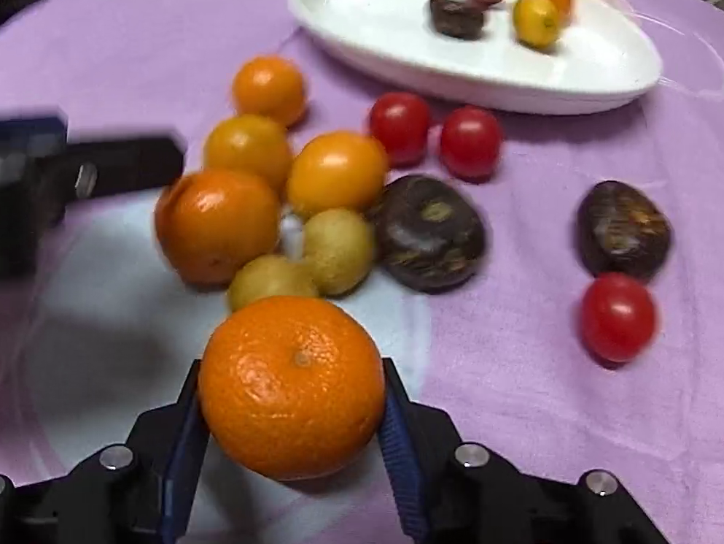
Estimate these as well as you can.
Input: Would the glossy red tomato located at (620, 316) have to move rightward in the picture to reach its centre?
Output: no
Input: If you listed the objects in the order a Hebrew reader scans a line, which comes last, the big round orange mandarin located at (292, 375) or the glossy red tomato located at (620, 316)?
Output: the big round orange mandarin
